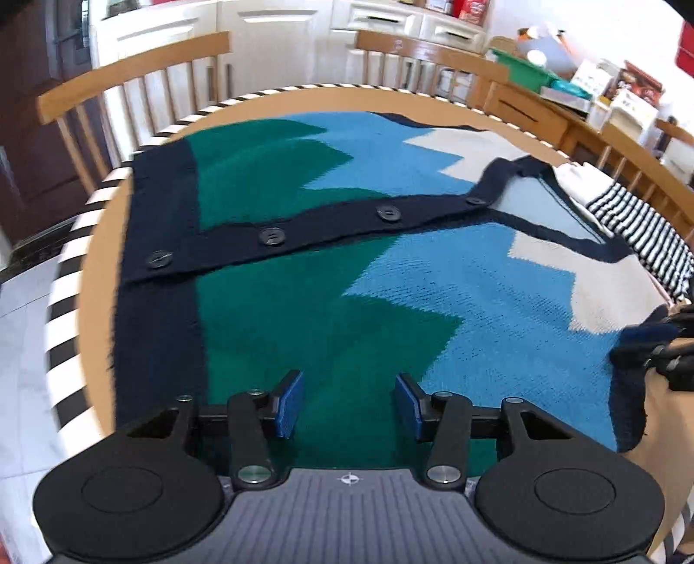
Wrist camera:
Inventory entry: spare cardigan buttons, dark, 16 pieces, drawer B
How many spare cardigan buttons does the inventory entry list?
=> 16 pieces
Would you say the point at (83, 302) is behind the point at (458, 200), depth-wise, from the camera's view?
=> No
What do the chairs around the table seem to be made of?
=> The chairs seem to be made of light brown wood.
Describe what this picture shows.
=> A knitted cardigan in navy, green, blue and off-white lies on a round table with a black and white striped edge, with a black gripper in the foreground and wooden chairs around the table.
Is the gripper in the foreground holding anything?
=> No, its jaws are open and nothing is gripped between them.
